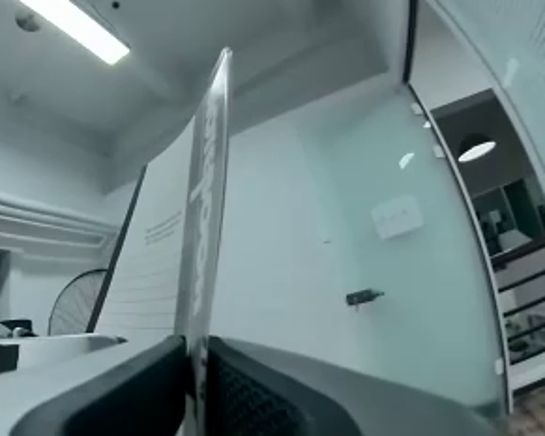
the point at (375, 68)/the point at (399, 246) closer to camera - the point at (399, 246)
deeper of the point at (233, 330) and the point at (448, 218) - the point at (233, 330)
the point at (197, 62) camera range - 2.4 meters
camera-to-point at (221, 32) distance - 2.2 meters
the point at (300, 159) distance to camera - 2.1 meters
